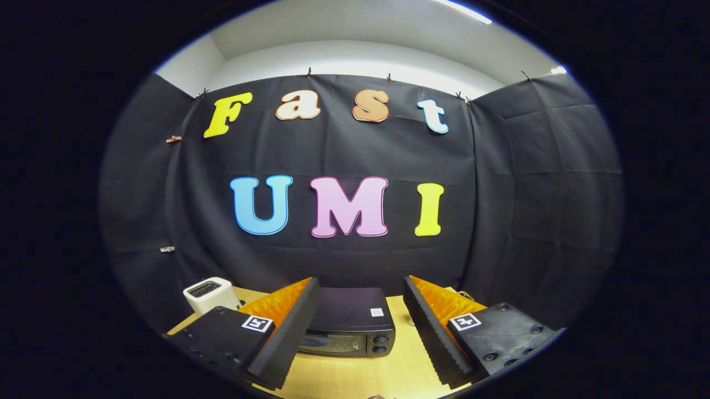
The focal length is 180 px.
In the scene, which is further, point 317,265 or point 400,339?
point 317,265

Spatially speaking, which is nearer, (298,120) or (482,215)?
(298,120)

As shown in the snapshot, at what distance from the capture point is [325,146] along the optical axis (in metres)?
0.827

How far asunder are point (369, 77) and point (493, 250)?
1447mm

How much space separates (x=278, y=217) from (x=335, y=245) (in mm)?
308

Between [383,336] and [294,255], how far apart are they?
2.003 ft

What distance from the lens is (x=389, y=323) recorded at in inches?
12.95

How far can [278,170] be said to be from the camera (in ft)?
2.583

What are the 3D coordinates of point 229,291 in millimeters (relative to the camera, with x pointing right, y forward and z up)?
(-471, 456, -349)

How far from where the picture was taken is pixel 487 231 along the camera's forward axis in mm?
909

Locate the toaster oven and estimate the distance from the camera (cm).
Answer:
(349,323), 33.3 cm

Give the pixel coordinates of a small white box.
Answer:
(209,293)

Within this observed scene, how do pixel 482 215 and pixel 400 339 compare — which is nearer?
pixel 400 339

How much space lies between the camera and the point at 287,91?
77.8 cm

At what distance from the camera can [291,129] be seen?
79.3 cm

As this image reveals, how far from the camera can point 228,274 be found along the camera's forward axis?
2.351ft

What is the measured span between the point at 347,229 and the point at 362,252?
0.488ft

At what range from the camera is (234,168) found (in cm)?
73.8

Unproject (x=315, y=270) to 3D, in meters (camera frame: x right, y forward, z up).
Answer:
(-0.218, 0.814, -0.353)
